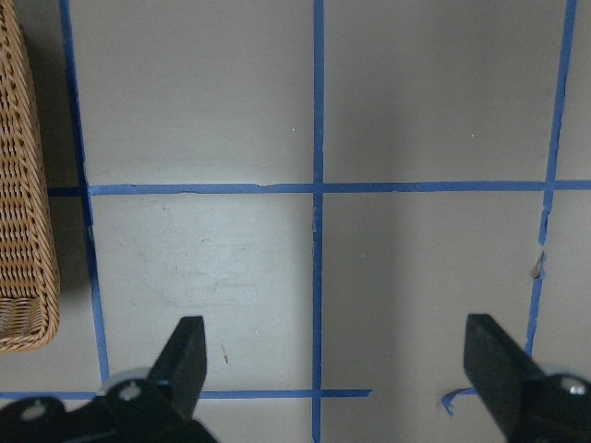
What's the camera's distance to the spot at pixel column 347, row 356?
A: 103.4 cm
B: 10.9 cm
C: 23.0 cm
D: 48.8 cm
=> D: 48.8 cm
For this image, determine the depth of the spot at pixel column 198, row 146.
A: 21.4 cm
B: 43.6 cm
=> B: 43.6 cm
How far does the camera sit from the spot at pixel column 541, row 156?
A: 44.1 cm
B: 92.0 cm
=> A: 44.1 cm
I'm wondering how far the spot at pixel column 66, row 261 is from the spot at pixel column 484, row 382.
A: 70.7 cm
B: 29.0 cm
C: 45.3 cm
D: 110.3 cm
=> C: 45.3 cm
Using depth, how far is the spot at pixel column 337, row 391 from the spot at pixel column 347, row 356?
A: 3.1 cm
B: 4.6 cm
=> B: 4.6 cm
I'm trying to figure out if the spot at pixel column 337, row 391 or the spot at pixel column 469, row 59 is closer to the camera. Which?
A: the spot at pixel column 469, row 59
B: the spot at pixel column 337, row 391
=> A: the spot at pixel column 469, row 59
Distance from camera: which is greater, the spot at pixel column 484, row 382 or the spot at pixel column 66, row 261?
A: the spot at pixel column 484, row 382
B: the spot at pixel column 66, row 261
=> B: the spot at pixel column 66, row 261
